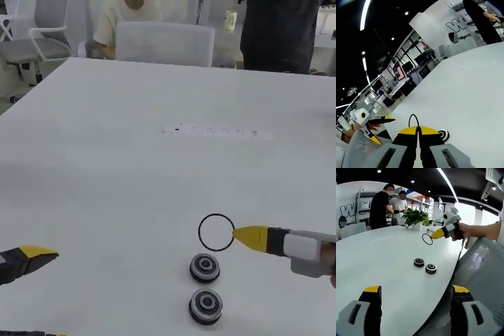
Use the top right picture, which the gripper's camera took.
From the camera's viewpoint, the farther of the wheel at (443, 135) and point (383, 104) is point (383, 104).
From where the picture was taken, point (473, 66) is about 1.3 ft away.
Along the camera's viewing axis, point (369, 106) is 13.2 ft out.
